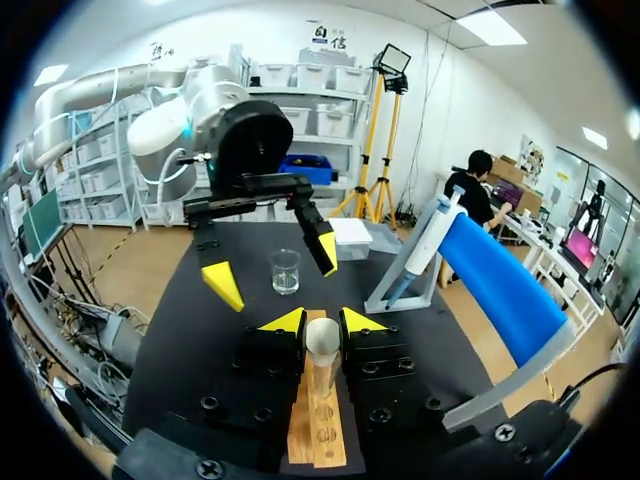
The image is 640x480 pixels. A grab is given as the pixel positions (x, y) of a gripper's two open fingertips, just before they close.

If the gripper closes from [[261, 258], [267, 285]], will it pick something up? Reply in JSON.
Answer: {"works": false, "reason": "slips"}

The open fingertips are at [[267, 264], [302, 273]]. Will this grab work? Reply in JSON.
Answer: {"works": true}

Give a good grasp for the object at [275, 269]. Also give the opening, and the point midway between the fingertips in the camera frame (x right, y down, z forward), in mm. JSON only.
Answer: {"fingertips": [[264, 269], [304, 268]], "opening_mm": 86, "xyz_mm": [-85, 74, 441]}

